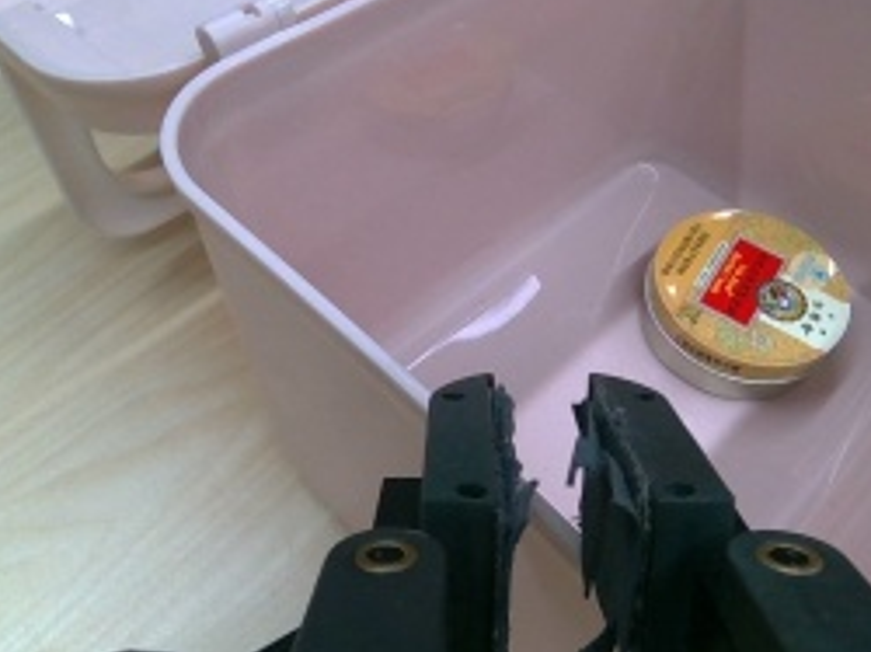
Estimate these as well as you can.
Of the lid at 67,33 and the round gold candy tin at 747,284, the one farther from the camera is the round gold candy tin.
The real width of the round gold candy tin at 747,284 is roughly 70 mm.
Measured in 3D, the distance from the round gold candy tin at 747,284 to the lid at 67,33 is 215 mm.
